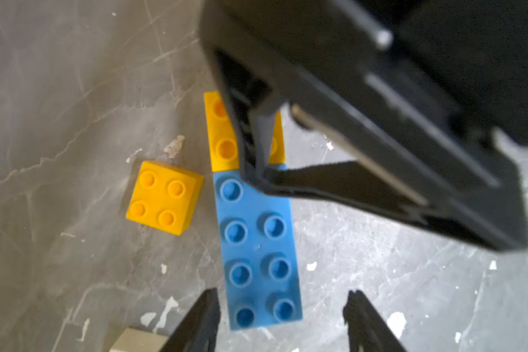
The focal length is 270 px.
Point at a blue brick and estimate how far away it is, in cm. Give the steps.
Position in the image: (259, 253)
Opposite edges: (221, 251), (294, 243)
Apparent size = √((294 − 221)² + (251 − 243)²) = 73 px
True size ≈ 3.0 cm
Depth = focal length × true size ÷ apparent size = 270 × 3.0 ÷ 73 = 11.1 cm
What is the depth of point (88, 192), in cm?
16.5
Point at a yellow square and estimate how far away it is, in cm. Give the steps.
Position in the image: (166, 192)
Opposite edges: (134, 188), (194, 206)
Apparent size = √((194 − 134)² + (206 − 188)²) = 63 px
True size ≈ 3.4 cm
Depth = focal length × true size ÷ apparent size = 270 × 3.4 ÷ 63 = 14.6 cm
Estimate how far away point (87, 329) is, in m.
0.16
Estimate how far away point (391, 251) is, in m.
0.17
